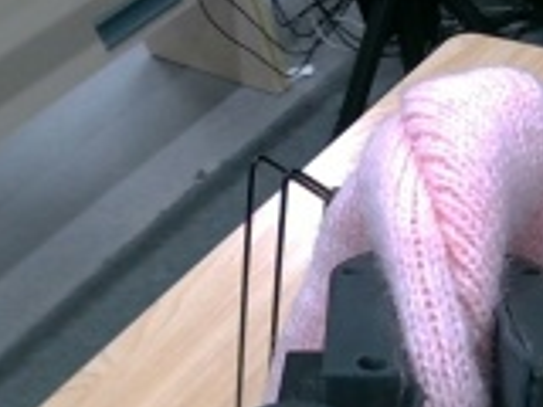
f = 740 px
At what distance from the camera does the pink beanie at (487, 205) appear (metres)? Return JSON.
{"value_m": 0.092}
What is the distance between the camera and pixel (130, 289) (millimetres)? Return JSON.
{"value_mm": 1533}
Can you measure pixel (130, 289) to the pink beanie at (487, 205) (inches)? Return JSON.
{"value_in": 58.4}
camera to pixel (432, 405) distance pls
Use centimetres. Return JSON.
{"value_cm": 7.8}
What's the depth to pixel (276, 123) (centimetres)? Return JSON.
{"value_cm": 181.9}
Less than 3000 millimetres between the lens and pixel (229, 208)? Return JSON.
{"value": true}
